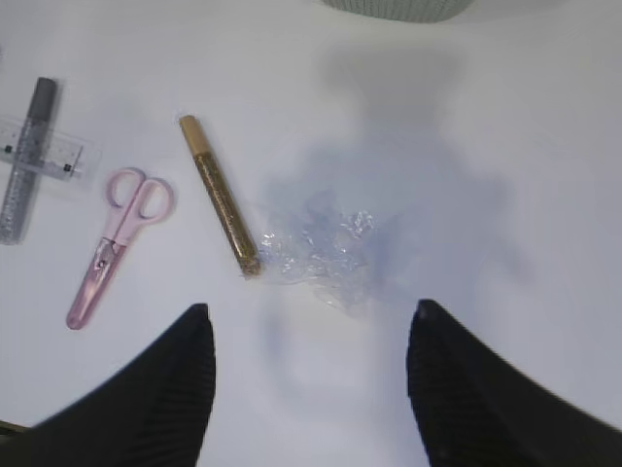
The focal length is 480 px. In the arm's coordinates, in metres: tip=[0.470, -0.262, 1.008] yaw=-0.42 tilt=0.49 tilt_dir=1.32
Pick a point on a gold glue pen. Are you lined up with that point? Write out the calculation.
Gold glue pen: at (236, 231)
Going straight down, the gripper lands at: (330, 268)
Gap right in the picture ≈ -0.066 m
Gap up in the picture ≈ 0.028 m
Picture right, in the arm's axes = (cos(yaw), sin(yaw)) = (cos(-0.42), sin(-0.42)) = (0.913, -0.408)
Picture up, in the arm's axes = (-sin(yaw), cos(yaw)) = (0.408, 0.913)
Move = gap right · picture right + gap up · picture up = -0.066 · (0.913, -0.408) + 0.028 · (0.408, 0.913) = (-0.049, 0.052) m
Goal = tip + move = (0.470, -0.262) + (-0.049, 0.052) = (0.421, -0.210) m
Length of the move = √((-0.049)² + 0.052²) = 0.071 m
Lined up (within 0.02 m)? 0.071 ≥ 0.02, so no
